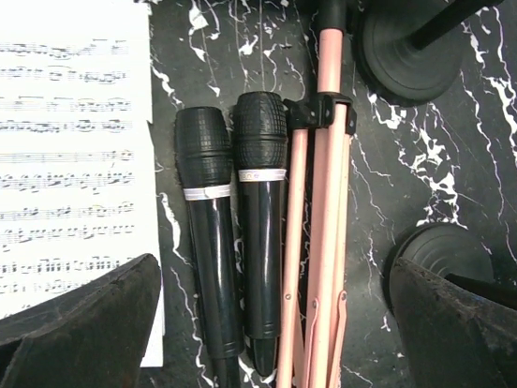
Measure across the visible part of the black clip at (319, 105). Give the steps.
Actual size ≈ 3.0 cm
Endpoints: (318, 128), (321, 91)
Size in the image = sqrt((321 - 318)^2 + (128 - 91)^2) = 37 px
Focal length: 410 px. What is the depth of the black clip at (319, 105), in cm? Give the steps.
Distance from the camera = focal length * actual size / size in the image = 410 * 3.0 / 37 = 33.2 cm
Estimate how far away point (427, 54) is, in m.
0.37
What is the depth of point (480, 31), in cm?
40.6
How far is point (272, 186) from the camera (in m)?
0.33
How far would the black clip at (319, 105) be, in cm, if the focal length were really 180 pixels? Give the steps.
Distance from the camera = focal length * actual size / size in the image = 180 * 3.0 / 37 = 14.6 cm
